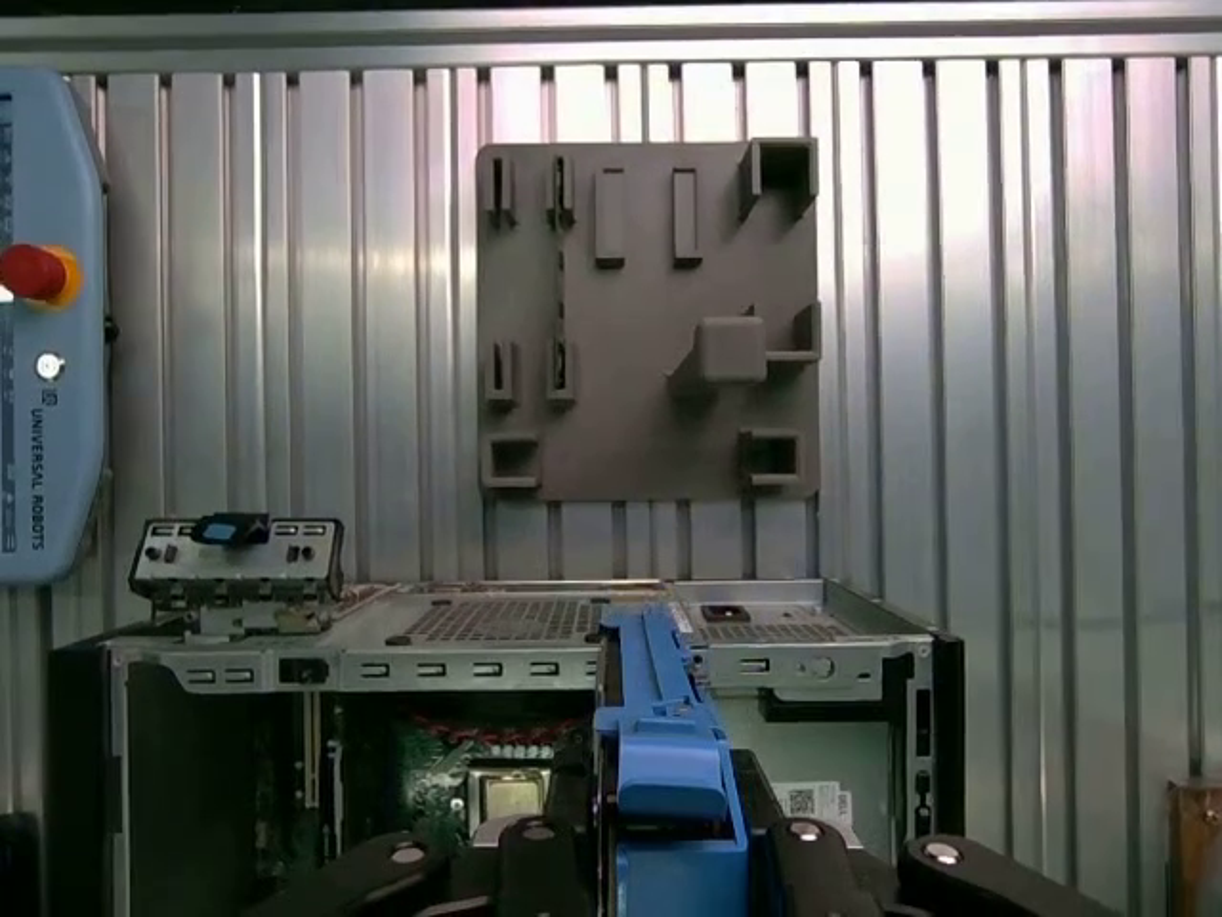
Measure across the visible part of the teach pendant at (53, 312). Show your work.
Real size ≈ 28.6 cm
Edges: (53, 73), (53, 579)
Apparent size = 579 - 73 = 506 px
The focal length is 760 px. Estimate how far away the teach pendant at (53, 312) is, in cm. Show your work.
Distance from the camera = focal length · real size / apparent size = 760 · 28.6 / 506 = 43.0 cm
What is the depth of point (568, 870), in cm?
9.7
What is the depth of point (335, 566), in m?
0.335
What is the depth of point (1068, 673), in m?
0.468
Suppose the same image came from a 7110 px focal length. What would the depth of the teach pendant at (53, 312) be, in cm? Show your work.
Distance from the camera = focal length · real size / apparent size = 7110 · 28.6 / 506 = 401.9 cm
